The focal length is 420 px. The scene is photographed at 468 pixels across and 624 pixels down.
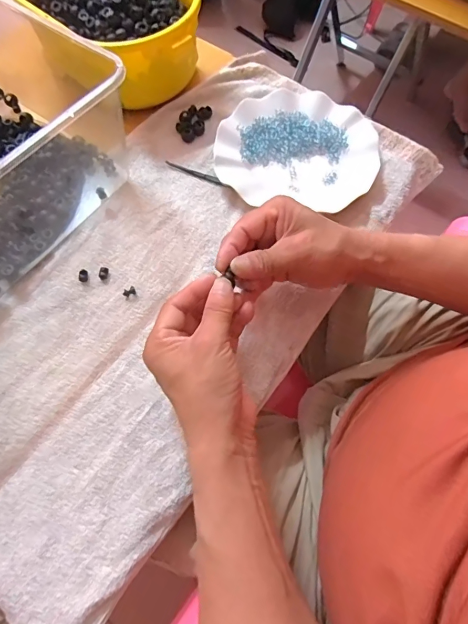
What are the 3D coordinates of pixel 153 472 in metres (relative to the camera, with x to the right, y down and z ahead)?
(-0.067, 0.132, 0.360)

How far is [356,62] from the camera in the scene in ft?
4.132

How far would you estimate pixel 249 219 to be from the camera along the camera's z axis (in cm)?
35.4

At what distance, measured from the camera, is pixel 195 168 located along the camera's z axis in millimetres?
487

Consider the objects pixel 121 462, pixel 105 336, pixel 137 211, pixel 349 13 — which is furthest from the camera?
pixel 349 13

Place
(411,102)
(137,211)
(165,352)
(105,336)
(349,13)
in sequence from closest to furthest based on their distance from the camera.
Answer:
1. (165,352)
2. (105,336)
3. (137,211)
4. (349,13)
5. (411,102)

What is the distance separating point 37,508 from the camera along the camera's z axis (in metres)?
0.352

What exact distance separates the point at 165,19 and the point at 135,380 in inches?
16.14

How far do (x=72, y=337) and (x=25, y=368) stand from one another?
49 millimetres

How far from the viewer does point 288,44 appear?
1327 millimetres

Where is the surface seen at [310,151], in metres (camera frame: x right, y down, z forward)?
(0.090, -0.191, 0.487)

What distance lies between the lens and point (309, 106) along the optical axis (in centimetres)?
50.4

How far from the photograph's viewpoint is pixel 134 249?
0.446 meters

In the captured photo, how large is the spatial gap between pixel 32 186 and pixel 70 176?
0.041 m

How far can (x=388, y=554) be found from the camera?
0.266 m

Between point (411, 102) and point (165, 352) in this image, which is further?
point (411, 102)

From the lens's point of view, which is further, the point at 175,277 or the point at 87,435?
the point at 175,277

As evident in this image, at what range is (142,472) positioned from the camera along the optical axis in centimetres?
36.0

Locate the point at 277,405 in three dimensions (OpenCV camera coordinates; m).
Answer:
(0.055, 0.117, 0.547)

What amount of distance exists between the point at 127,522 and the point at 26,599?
0.277 feet

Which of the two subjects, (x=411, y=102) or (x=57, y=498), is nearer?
(x=57, y=498)

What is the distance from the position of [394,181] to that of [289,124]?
144 millimetres

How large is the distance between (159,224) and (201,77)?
0.259 meters
